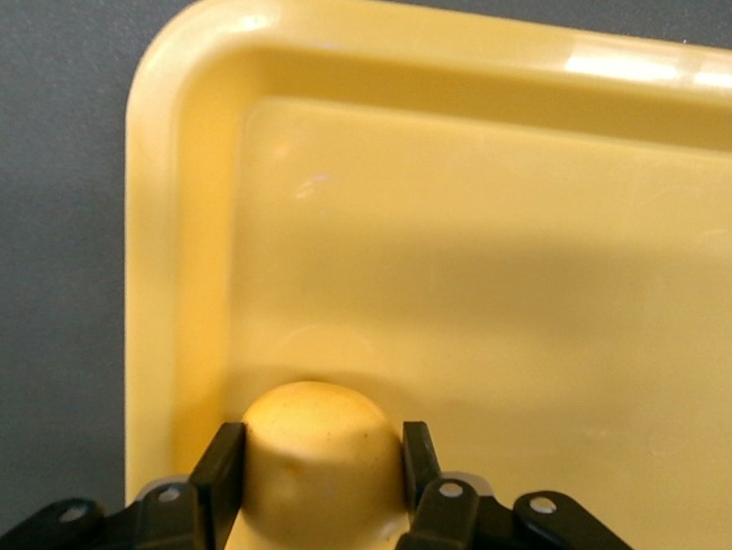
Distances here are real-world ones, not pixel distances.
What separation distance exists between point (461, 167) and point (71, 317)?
0.141 meters

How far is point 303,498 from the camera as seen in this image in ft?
0.443

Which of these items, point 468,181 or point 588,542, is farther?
point 468,181

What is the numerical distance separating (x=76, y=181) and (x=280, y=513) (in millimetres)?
120

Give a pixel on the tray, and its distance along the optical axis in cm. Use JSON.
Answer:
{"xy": [458, 260], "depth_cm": 17.2}

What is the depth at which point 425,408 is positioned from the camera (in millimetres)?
182

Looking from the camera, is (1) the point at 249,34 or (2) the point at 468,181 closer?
(1) the point at 249,34

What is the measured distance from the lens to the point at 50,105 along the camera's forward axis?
0.156 metres

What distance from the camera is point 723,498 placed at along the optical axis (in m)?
0.201

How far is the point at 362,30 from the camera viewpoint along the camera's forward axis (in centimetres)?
13.8

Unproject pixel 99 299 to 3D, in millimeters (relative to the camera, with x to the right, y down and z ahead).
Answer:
(-91, 8, 171)

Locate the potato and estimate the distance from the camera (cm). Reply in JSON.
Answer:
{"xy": [316, 462], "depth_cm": 13.6}

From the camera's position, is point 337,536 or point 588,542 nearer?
point 588,542

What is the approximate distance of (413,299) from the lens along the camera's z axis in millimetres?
173

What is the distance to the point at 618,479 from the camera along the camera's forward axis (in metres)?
0.195

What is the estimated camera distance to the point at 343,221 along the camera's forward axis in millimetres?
166

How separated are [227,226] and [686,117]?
0.482 feet

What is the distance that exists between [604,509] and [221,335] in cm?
16.1

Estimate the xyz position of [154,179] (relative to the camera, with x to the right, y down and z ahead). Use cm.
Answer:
(-5.9, -2.7, 14.0)
